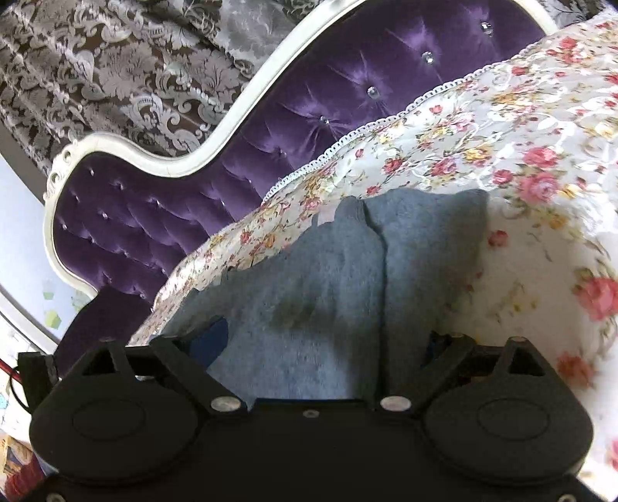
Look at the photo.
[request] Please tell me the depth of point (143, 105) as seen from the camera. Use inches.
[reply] 18.9 inches.
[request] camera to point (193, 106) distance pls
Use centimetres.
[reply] 51.4 centimetres.
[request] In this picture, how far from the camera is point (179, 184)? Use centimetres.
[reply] 59.7 centimetres.
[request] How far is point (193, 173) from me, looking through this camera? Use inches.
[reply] 22.6 inches.
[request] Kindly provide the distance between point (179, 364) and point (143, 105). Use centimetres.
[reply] 62.7 centimetres.
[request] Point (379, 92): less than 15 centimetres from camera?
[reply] Nope.
